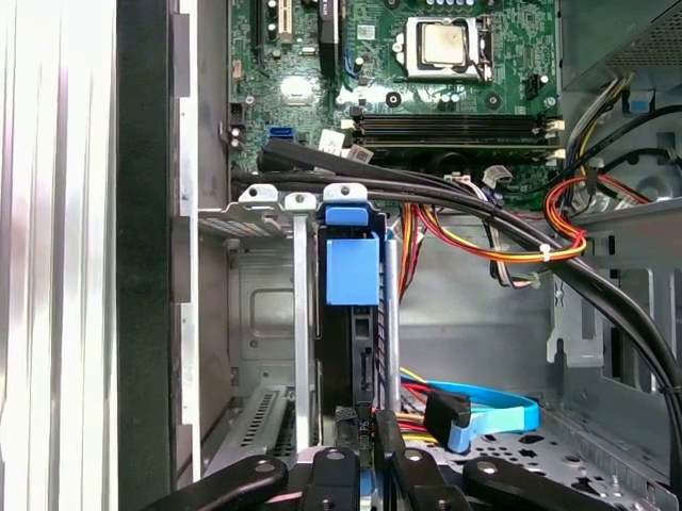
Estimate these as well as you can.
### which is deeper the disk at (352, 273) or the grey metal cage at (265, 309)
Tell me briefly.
The grey metal cage, by depth.

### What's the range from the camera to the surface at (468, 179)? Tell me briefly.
Roughly 289 mm from the viewpoint.

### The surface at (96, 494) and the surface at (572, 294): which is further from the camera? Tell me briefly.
Probably the surface at (96, 494).

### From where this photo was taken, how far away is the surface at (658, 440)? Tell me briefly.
Around 226 mm.

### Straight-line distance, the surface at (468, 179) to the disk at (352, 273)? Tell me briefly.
About 161 mm.

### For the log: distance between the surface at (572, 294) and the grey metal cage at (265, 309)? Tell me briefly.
212 mm or so.

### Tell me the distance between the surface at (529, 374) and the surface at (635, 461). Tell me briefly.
About 105 mm, straight-line.

